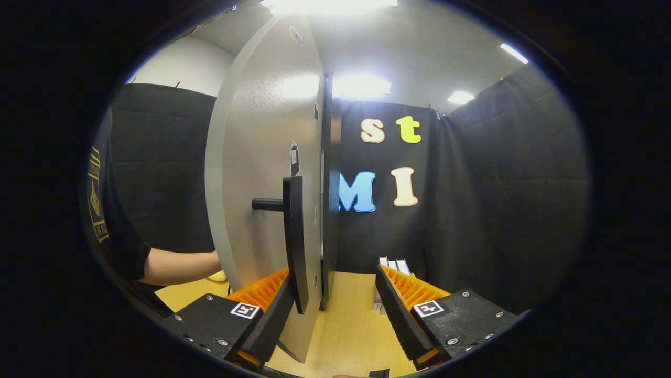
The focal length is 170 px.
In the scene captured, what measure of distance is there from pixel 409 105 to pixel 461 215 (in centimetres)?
89.2

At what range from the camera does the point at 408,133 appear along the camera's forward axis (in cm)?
93.8

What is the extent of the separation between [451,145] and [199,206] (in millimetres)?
1395

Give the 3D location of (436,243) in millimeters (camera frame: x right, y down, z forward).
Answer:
(530, 301, 743)

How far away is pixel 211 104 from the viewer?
1.910ft

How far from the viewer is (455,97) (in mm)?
1496

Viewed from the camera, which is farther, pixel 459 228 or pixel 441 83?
pixel 441 83

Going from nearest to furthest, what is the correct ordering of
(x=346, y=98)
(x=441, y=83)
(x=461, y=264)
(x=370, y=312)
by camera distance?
(x=370, y=312) < (x=461, y=264) < (x=346, y=98) < (x=441, y=83)

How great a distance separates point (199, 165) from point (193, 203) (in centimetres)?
20.9

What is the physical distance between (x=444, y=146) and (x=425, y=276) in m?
0.866

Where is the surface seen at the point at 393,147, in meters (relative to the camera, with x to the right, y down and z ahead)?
(0.340, -0.312, 0.937)

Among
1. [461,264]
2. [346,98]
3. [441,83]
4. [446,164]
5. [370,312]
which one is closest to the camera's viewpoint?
[370,312]

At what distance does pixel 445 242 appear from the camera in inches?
27.41

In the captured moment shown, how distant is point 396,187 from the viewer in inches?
35.61

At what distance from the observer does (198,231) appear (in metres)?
0.600

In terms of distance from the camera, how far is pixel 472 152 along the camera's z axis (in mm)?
645

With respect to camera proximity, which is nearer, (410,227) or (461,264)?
(461,264)

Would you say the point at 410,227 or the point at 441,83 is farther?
the point at 441,83

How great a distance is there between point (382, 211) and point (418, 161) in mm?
402

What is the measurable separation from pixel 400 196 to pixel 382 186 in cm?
12.2

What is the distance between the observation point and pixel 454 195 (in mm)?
722

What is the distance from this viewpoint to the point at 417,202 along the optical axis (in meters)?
0.871

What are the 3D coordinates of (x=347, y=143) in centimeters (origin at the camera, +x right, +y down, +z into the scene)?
(6.6, -33.4, 96.1)
